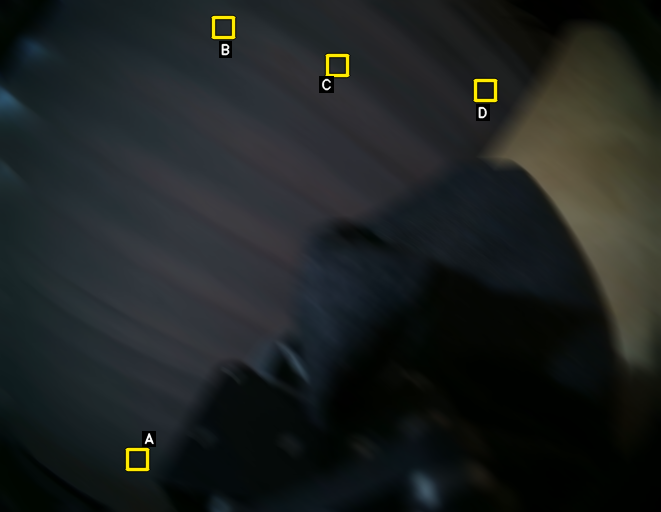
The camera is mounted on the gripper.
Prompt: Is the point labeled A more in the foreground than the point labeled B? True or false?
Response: False

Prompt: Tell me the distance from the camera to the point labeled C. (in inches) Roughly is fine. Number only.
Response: 24

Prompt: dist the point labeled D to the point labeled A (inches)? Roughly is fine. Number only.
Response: 92

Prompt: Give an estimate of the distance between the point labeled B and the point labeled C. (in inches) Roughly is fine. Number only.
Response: 12

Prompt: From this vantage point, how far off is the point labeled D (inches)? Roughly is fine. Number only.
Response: 26

